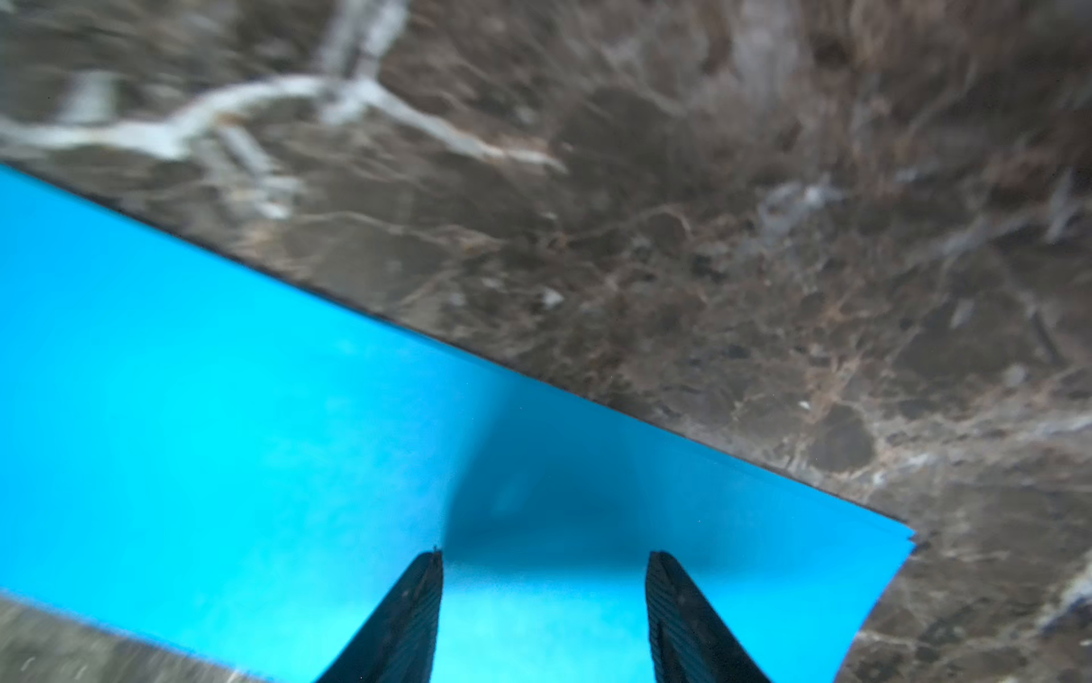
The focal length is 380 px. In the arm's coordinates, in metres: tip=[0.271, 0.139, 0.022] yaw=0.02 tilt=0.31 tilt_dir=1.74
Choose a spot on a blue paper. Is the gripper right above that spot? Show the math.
Blue paper: at (248, 444)
Going straight down, the gripper lands at: (543, 547)
Gap right in the picture ≈ -0.077 m
Gap up in the picture ≈ 0.026 m
Picture right, in the arm's axes = (cos(yaw), sin(yaw)) = (cos(0.02), sin(0.02)) = (1.000, 0.020)
Picture up, in the arm's axes = (-sin(yaw), cos(yaw)) = (-0.020, 1.000)
Move = gap right × picture right + gap up × picture up = -0.077 × (1.000, 0.020) + 0.026 × (-0.020, 1.000) = (-0.078, 0.024) m
New position = tip + move = (0.271, 0.139) + (-0.078, 0.024) = (0.193, 0.163) m
Length of the move = √((-0.078)² + 0.024²) = 0.082 m
Lined up (within 0.02 m)? 0.082 ≥ 0.02, so no
